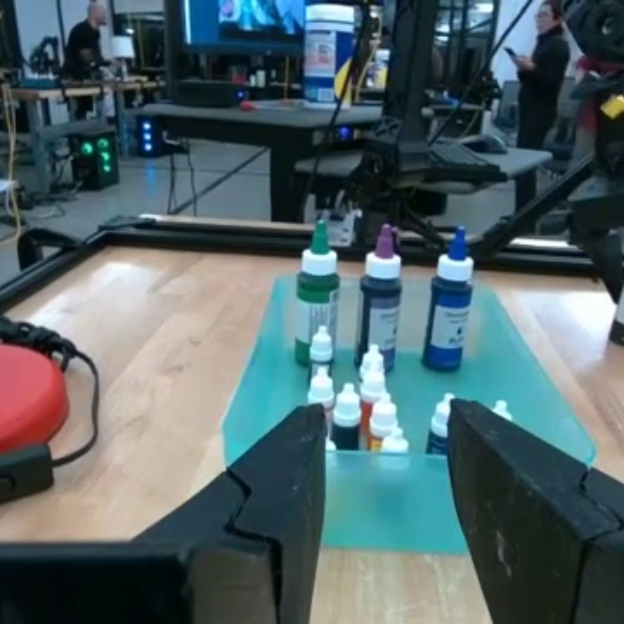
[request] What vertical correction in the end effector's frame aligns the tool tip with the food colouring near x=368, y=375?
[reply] 0.11m down.
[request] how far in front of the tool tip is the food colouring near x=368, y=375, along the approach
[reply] 0.25m.
